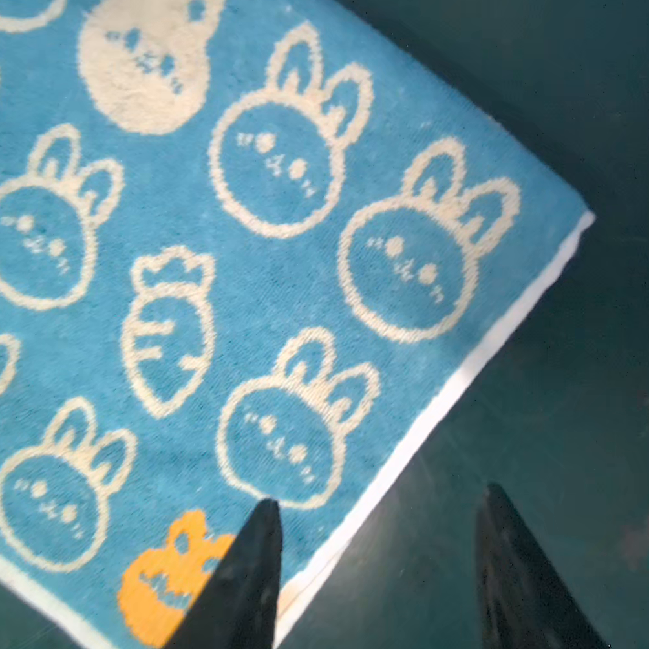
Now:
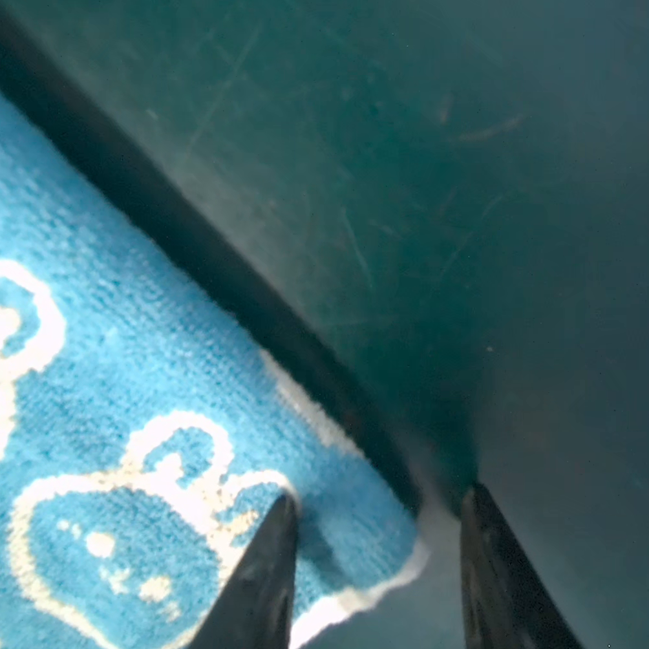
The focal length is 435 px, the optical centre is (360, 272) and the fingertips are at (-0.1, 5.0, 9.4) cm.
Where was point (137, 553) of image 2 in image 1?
[415, 248]
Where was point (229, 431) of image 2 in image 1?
[463, 154]
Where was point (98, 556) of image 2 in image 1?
[393, 255]
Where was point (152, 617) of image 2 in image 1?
[427, 298]
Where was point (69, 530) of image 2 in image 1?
[374, 243]
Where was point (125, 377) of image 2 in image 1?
[407, 132]
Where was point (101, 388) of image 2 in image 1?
[388, 143]
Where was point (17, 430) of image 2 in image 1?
[346, 179]
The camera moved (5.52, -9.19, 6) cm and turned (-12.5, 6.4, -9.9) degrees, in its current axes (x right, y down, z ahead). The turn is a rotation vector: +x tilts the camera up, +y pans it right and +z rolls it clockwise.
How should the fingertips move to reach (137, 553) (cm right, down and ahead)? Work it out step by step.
Match in image 1: (415, 248)
Lens distortion: small
Corrected for the turn = (415, 248) rotated by (12.5, -6.4, 9.9) degrees = (379, 157)
Shift in y = 157 − 553 = -396 px
Pixels from centre = 157 − 272 = -115 px
Depth = (focal length × move down − pixels from centre × move ahead) / shift = (435 × (-9.19) − (-115) × 6) / (-396) = (-3997.65 − (-690)) / (-396) = -3307.65 / (-396) = 8.4 cm
Right of the camera ≈ -4.3 cm
Down from the camera ≈ 5.1 cm
Offset = (right, down, depth) − fingertips = (-4.3, 5.1, 8.4) − (-0.1, 5.0, 9.4) = (-4.2, 0.1, -1.0) cm
If I closed now, would that point be between the fingertips? maybe
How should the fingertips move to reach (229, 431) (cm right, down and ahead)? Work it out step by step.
Match in image 1: (463, 154)
Lens distortion: small
Corrected for the turn = (463, 154) rotated by (12.5, -6.4, 9.9) degrees = (447, 66)
Shift in y = 66 − 431 = -365 px
Pixels from centre = 66 − 272 = -206 px
Depth = (focal length × move down − pixels from centre × move ahead) / shift = (435 × (-9.19) − (-206) × 6) / (-365) = (-3997.65 − (-1236)) / (-365) = -2761.65 / (-365) = 7.6 cm
Right of the camera ≈ -2.3 cm
Down from the camera ≈ 2.6 cm
Offset = (right, down, depth) − fingertips = (-2.3, 2.6, 7.6) − (-0.1, 5.0, 9.4) = (-2.2, -2.4, -1.8) cm
If I closed now, would that point be between the fingertips? no
